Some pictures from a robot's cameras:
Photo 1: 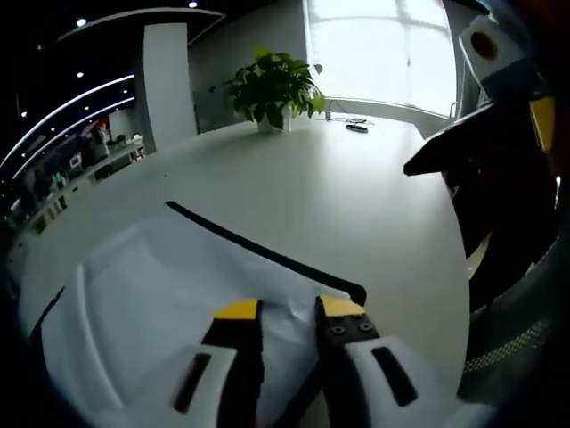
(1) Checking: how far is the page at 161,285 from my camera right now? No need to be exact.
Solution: ~13 centimeters
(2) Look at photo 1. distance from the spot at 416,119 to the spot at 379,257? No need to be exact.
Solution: ~215 centimeters
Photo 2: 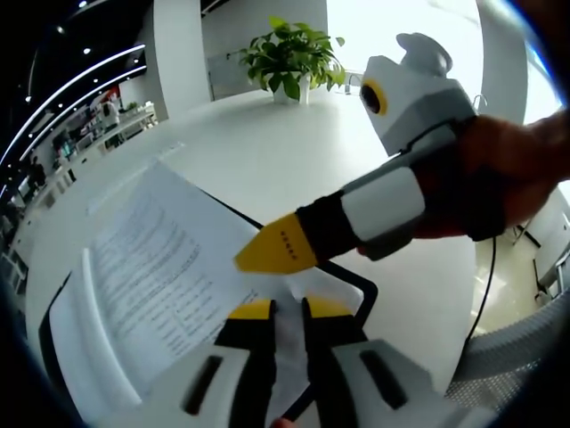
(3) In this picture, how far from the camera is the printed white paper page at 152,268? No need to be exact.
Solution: ~14 centimeters
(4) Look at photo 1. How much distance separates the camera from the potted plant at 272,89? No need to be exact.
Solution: ~54 centimeters
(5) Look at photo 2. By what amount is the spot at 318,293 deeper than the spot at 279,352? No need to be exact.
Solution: ~3 centimeters
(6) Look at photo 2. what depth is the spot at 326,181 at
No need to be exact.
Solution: ~23 centimeters
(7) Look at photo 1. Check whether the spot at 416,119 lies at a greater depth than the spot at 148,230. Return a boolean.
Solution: true
